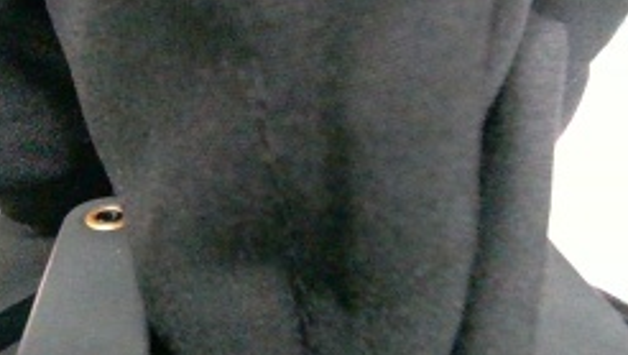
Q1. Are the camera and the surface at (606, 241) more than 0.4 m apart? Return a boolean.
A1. False

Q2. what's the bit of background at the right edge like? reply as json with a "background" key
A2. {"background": "bright white"}

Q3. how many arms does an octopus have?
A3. eight

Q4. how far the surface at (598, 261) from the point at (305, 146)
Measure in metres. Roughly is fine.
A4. 0.29

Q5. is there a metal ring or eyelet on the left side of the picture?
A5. yes, there's a brassy one on the left.

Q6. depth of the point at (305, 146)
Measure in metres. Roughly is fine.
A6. 0.05

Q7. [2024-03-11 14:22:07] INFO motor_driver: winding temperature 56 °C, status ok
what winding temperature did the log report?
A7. 56 °C

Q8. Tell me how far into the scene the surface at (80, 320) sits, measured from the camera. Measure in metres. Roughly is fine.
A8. 0.06

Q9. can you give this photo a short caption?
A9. close-up of dark draped fabric

